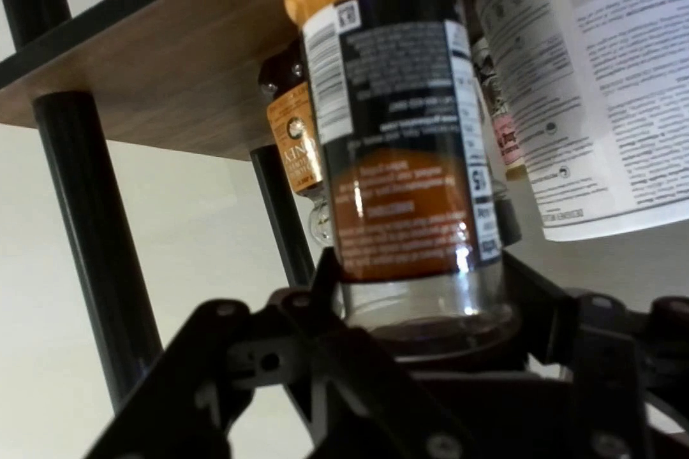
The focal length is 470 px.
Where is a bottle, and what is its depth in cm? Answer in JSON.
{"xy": [418, 243], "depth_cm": 12.6}
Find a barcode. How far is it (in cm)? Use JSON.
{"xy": [324, 53], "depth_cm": 13.2}
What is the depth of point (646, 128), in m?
0.199
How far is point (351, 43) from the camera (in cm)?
12.7
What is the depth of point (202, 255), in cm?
66.4
